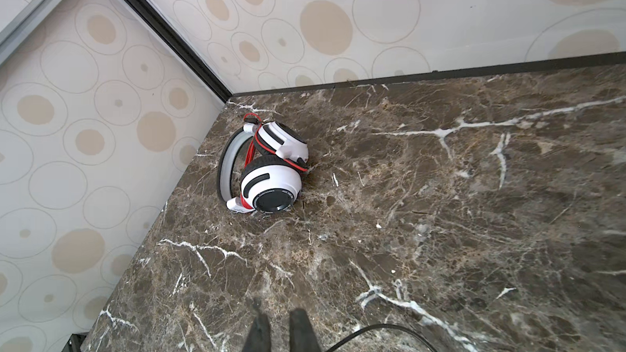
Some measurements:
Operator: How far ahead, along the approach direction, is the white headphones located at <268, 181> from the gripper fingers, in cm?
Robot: approximately 28.1 centimeters
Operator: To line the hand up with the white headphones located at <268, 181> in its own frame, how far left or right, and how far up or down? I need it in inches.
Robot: left 0.6 inches; down 3.8 inches
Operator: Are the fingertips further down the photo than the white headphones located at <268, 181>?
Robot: yes
